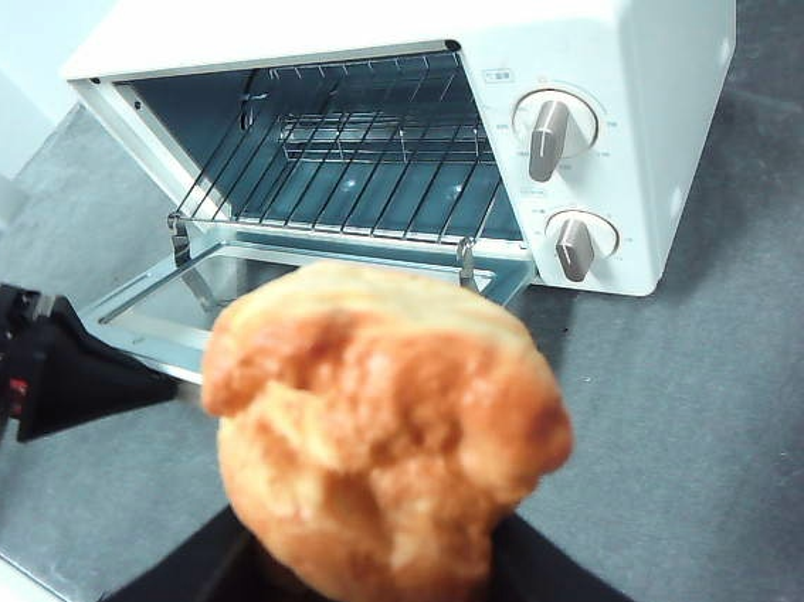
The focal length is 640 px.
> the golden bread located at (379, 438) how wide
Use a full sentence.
For the golden bread located at (379, 438), the width is 0.046 m.
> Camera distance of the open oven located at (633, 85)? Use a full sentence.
In camera coordinates, the open oven located at (633, 85) has a depth of 0.251 m.
